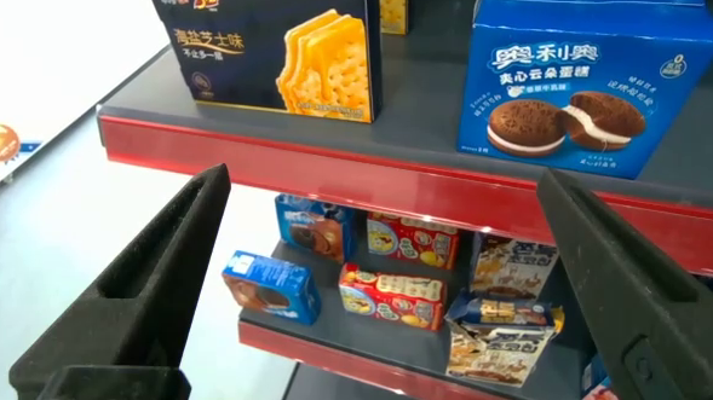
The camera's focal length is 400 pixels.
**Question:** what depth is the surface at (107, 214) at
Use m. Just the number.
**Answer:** 1.405

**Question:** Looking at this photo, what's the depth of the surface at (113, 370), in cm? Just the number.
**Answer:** 6.4

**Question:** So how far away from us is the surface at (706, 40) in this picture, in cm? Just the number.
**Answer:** 19.8

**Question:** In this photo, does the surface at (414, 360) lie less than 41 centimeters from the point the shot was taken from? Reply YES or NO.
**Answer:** NO

